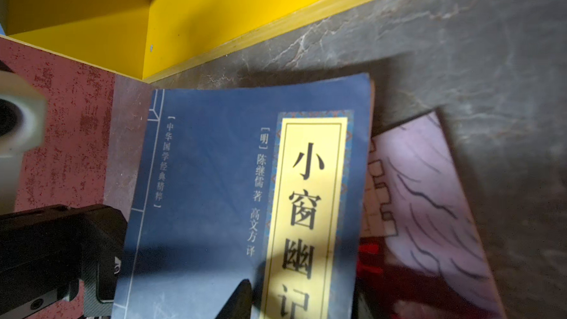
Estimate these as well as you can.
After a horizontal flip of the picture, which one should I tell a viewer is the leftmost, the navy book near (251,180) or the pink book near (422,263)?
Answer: the pink book
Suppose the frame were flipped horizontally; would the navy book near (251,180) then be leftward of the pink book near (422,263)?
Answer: no
